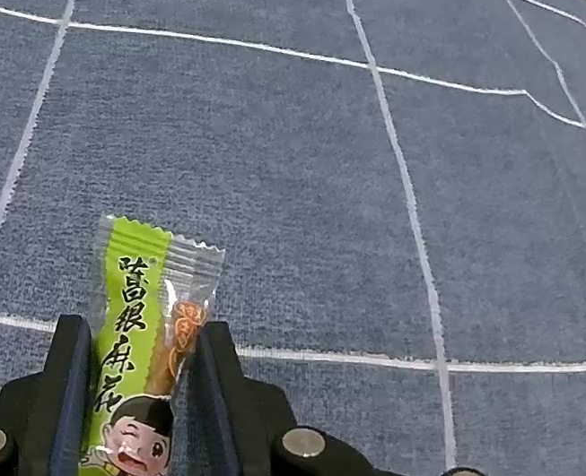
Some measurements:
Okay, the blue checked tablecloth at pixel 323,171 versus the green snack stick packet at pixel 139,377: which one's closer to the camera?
the green snack stick packet
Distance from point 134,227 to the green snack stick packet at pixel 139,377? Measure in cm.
about 3.9 centimeters
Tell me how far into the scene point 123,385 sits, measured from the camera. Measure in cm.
about 10.2 centimeters
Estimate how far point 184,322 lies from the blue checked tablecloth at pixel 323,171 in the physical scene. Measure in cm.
about 7.9 centimeters
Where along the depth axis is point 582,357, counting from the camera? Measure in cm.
about 16.3 centimeters
